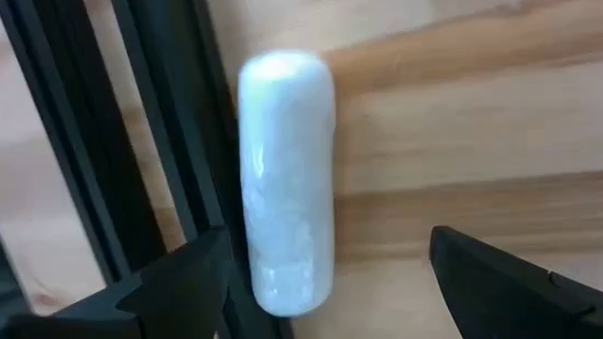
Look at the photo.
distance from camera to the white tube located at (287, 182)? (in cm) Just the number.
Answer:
11.1
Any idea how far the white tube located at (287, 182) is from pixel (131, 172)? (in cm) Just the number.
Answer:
8.8
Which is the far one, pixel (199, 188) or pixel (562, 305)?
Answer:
pixel (199, 188)
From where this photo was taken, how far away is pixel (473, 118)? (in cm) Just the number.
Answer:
10.4
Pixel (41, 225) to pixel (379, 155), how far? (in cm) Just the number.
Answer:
19.7
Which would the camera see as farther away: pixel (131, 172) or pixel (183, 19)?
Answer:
pixel (131, 172)
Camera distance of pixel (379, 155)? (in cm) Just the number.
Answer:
11.8
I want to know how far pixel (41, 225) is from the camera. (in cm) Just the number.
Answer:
20.1
